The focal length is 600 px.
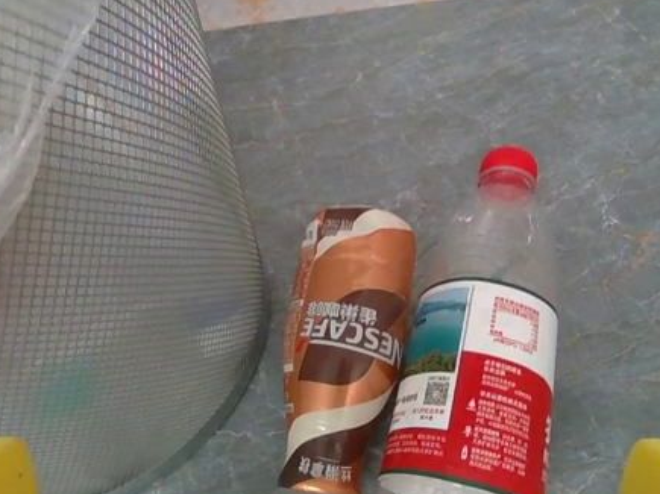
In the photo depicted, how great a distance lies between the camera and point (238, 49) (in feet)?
1.62

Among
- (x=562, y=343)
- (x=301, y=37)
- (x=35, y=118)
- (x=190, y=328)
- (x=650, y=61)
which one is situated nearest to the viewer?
(x=35, y=118)

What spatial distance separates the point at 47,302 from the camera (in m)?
0.17

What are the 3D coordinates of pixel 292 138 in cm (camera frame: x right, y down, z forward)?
(-2.7, -7.7, 42.3)

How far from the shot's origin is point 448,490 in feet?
0.72

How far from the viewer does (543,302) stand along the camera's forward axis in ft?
0.88

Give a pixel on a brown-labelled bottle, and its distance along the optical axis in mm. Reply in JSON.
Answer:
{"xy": [346, 355], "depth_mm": 262}

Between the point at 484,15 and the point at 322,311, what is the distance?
0.33 metres

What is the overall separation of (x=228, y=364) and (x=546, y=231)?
0.590 feet

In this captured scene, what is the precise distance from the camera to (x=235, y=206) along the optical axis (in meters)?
0.27

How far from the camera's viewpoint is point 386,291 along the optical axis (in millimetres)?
277

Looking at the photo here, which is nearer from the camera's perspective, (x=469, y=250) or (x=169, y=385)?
(x=169, y=385)

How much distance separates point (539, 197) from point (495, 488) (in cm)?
20.1

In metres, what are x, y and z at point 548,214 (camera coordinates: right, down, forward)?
(0.132, -0.020, 0.358)

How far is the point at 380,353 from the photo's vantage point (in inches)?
10.44

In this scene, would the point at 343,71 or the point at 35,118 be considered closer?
the point at 35,118

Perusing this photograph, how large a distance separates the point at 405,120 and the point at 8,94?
331mm

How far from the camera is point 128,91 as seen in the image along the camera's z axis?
0.16 m

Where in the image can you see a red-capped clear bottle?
(480, 385)
